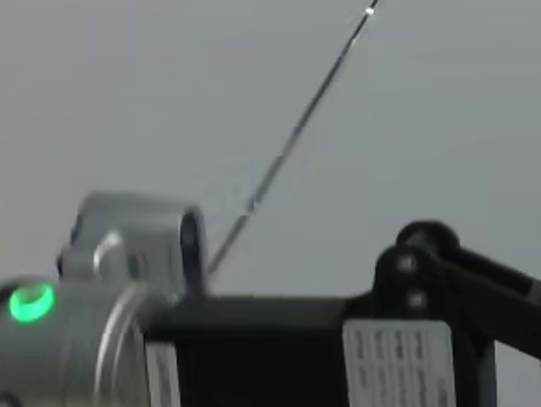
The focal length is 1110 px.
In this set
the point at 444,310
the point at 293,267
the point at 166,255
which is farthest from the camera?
the point at 293,267

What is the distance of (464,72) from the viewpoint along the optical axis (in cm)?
75.3

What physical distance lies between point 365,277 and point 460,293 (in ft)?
1.39

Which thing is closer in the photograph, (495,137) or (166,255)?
(166,255)

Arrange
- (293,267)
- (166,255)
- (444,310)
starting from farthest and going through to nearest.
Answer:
(293,267), (166,255), (444,310)

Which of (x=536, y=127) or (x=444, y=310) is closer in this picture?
(x=444, y=310)

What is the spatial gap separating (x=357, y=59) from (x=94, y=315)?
16.28 inches

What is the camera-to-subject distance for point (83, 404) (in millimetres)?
360

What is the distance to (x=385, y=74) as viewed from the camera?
2.445ft

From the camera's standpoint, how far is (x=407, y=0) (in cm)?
74.5

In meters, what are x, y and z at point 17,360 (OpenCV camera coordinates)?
(-0.078, 0.048, 0.365)

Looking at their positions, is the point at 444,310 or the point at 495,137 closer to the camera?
the point at 444,310

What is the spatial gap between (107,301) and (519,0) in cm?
47.7

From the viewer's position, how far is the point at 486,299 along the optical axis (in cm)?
32.9

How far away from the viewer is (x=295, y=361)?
0.35 metres

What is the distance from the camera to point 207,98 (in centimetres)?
72.8

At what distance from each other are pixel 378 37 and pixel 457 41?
0.06m

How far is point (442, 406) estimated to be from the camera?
1.104 feet

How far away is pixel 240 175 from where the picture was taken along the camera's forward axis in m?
0.73

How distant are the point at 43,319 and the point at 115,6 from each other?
38.1 cm

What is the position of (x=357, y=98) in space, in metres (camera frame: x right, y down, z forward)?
(0.058, -0.070, 0.744)

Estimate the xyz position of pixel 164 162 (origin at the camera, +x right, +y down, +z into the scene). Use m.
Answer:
(-0.068, -0.026, 0.727)

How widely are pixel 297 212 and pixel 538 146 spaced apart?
17.6cm
